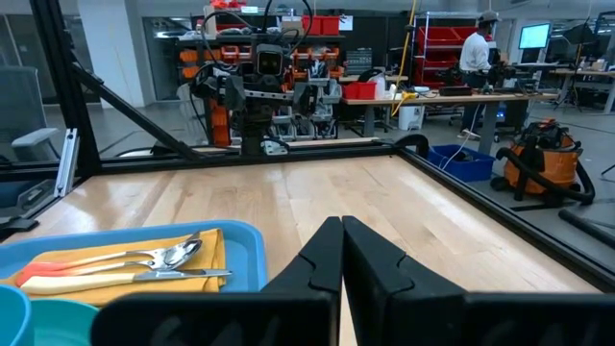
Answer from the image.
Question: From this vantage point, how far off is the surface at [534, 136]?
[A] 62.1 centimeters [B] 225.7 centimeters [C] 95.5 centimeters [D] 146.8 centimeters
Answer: B

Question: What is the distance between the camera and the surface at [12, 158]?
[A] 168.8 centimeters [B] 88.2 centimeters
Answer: A

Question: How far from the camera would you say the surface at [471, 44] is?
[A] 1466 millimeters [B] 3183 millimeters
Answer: B

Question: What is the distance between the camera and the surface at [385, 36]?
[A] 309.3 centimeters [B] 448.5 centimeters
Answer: B

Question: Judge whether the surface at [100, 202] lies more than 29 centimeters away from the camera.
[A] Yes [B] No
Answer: A

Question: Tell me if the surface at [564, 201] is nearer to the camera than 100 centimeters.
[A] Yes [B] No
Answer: B

